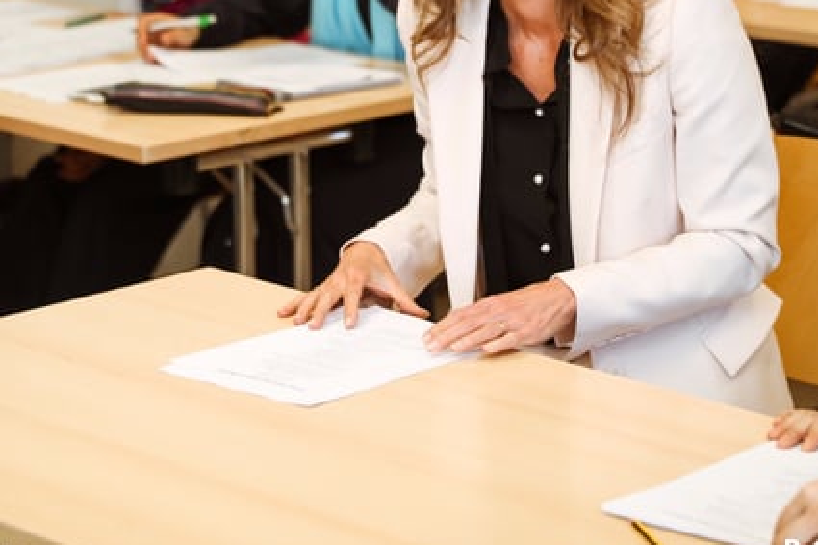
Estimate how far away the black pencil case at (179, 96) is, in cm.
314.8
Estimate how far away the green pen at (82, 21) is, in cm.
410.2
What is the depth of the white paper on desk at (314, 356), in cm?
188.0
